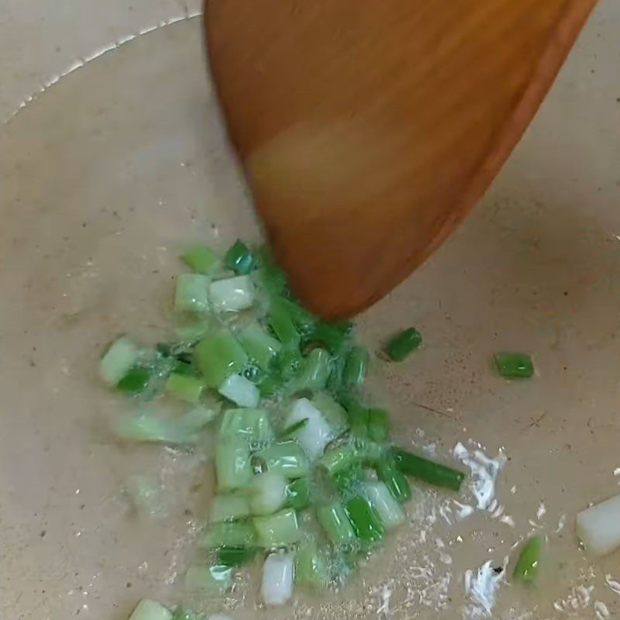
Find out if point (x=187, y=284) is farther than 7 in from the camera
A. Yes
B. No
A.
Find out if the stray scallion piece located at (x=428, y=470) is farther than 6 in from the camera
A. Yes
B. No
A.
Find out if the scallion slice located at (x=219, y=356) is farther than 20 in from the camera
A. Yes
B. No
B.
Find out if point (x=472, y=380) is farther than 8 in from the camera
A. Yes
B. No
A.
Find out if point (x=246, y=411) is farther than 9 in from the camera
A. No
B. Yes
B.
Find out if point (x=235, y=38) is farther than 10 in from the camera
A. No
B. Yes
B.
